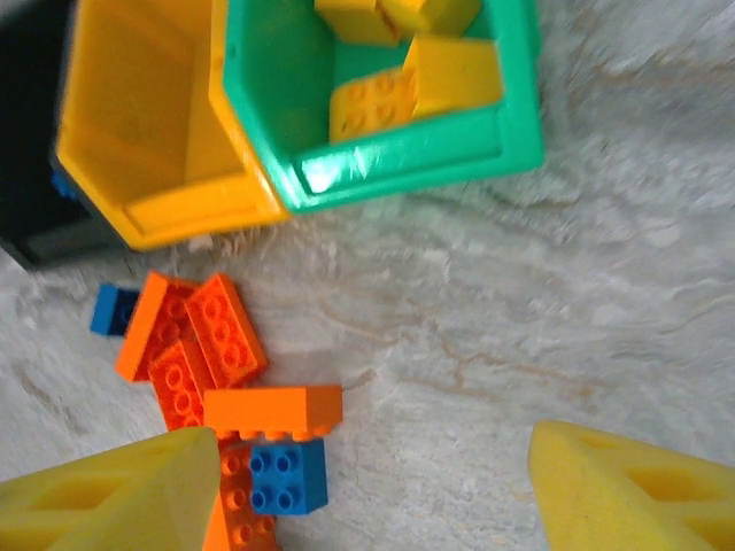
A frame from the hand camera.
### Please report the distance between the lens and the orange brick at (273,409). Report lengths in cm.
It's 20.8 centimeters away.

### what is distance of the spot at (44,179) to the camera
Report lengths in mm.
About 340 millimeters from the camera.

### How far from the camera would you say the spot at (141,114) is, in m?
The camera is 0.282 meters from the spot at (141,114).

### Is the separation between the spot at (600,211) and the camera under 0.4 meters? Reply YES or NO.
YES.

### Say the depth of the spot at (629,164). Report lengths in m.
Approximately 0.185 meters.

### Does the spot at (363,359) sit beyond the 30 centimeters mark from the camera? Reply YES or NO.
NO.

